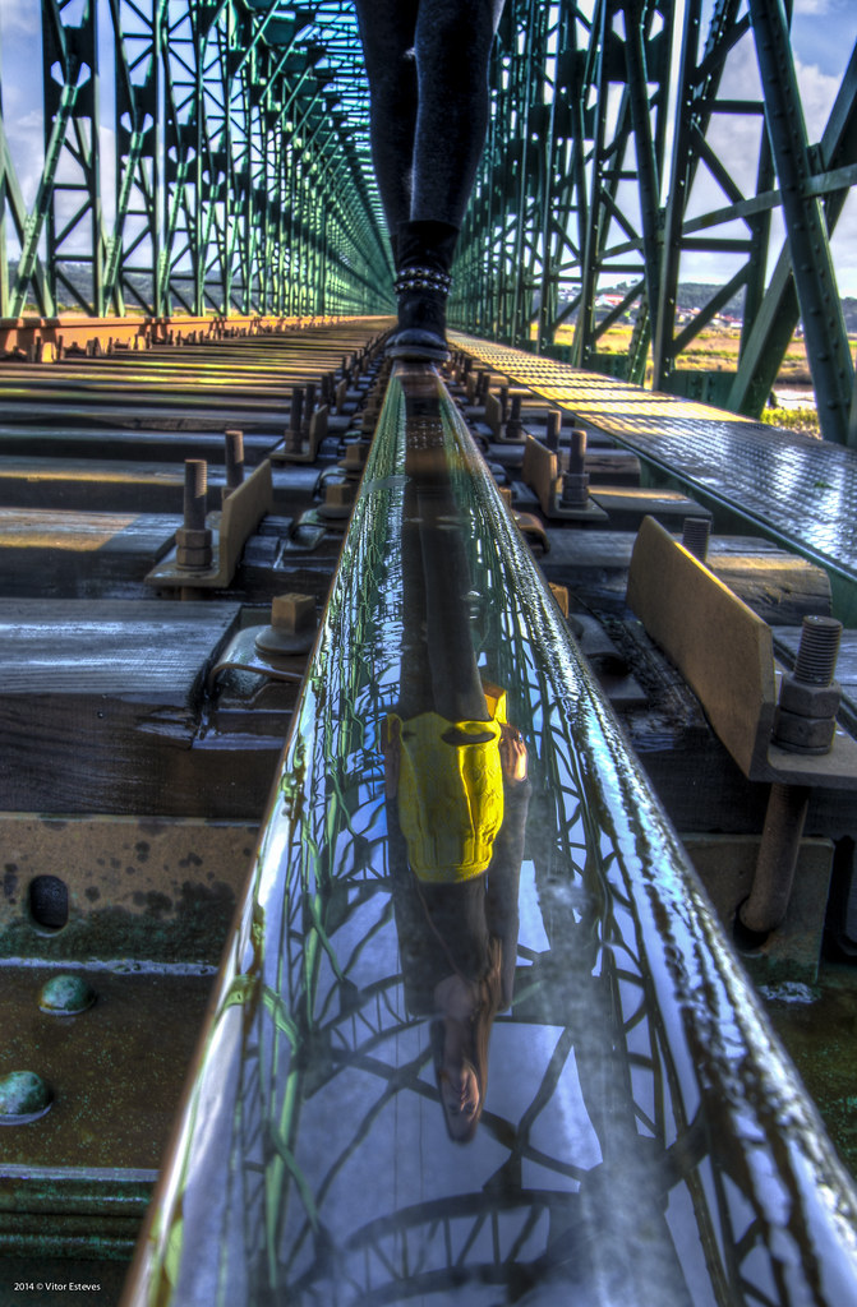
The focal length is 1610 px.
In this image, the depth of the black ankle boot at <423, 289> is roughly 95.0 inches.
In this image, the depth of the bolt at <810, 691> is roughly 41.0 inches.
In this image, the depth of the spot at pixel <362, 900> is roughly 25.7 inches.
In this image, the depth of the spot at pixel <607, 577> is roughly 59.3 inches.
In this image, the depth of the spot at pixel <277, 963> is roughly 25.0 inches.
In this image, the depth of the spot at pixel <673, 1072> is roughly 23.9 inches.
